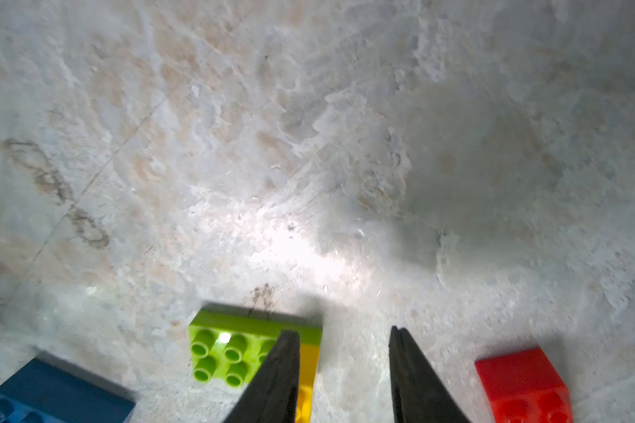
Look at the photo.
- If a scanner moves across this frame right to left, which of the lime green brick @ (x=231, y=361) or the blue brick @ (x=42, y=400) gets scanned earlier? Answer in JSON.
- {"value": "the lime green brick"}
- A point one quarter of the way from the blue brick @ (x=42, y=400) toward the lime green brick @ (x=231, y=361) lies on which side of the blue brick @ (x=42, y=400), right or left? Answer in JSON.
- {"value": "right"}
